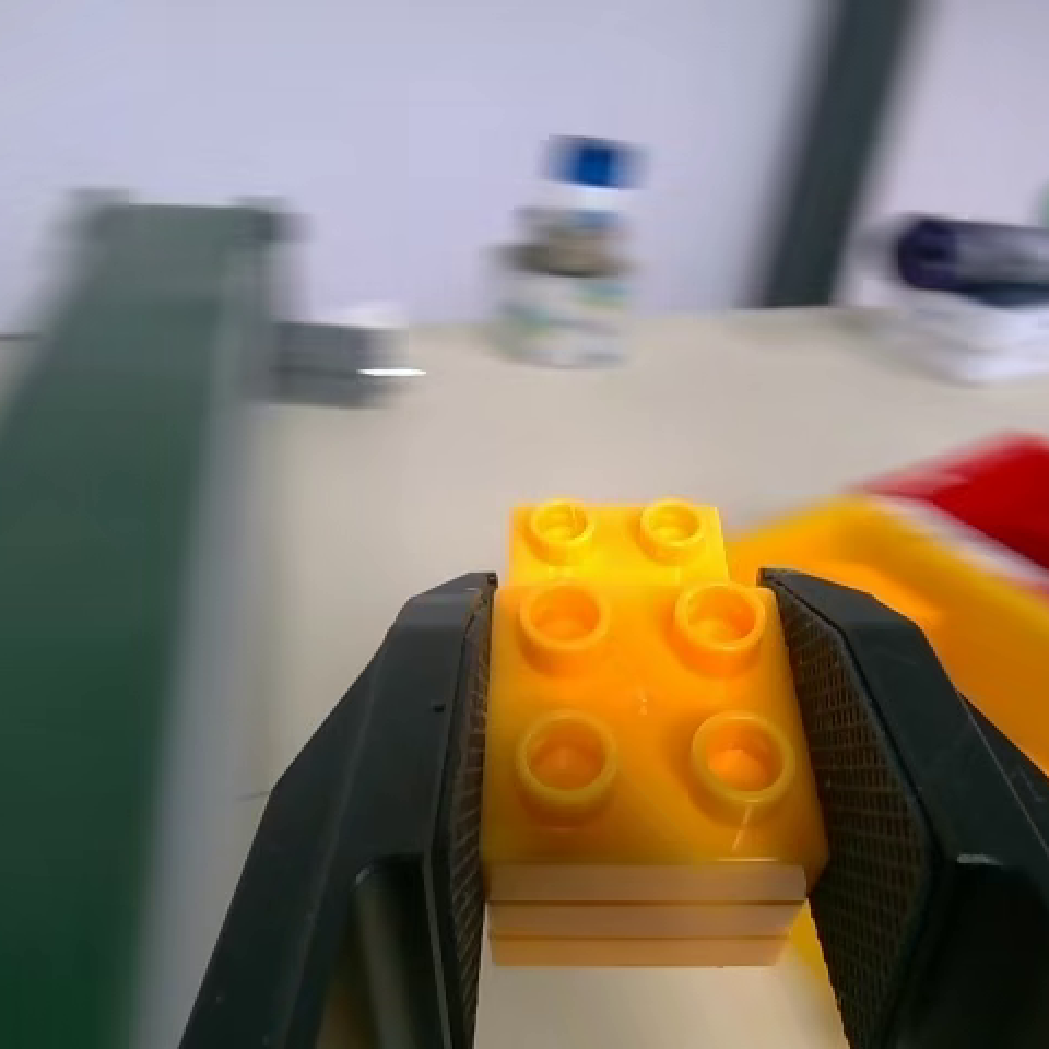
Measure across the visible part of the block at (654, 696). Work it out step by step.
True span ≈ 5.4 cm
Opposite edges: (654, 501), (654, 964)
Span in the image = 964 - 501 = 463 px
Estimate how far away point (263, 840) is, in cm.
6.1
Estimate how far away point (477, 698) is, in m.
0.080
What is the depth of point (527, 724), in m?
0.084
